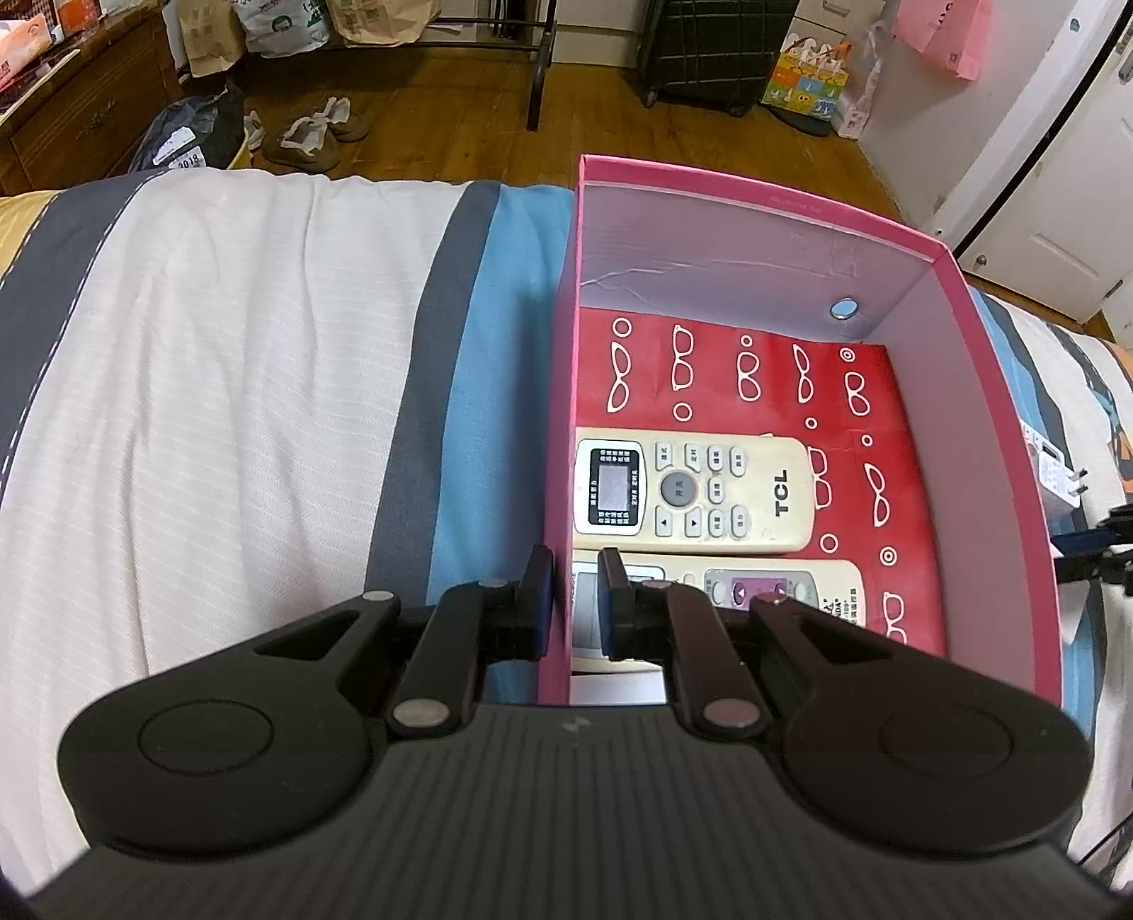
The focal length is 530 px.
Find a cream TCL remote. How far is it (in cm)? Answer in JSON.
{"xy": [646, 490], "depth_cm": 22.5}
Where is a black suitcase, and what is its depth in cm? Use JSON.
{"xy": [714, 52], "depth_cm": 105.4}
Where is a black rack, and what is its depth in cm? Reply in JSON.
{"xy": [505, 27], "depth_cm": 118.5}
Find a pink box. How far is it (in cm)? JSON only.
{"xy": [670, 240], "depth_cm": 23.8}
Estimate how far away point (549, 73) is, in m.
1.211
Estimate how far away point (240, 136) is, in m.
0.603
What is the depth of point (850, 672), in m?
0.061
